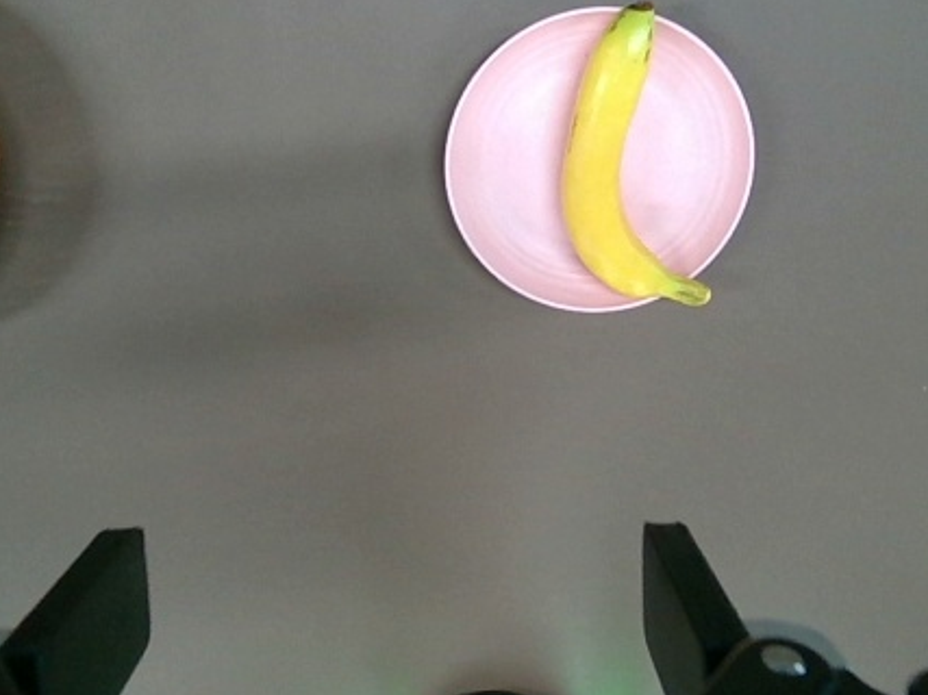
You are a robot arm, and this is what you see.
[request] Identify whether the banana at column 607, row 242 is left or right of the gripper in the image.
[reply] Right.
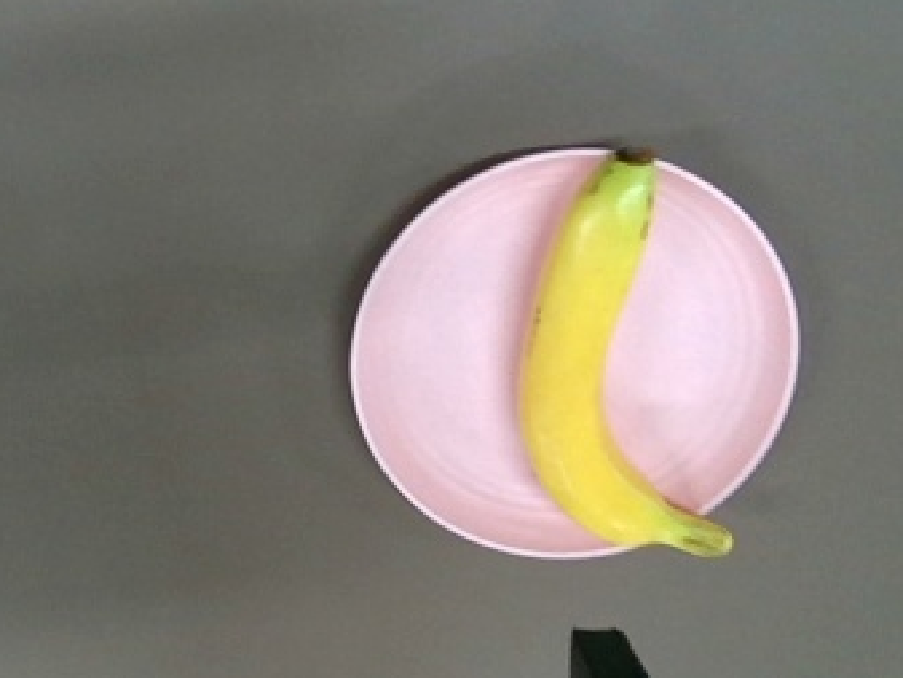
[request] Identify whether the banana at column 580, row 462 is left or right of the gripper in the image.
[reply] Right.
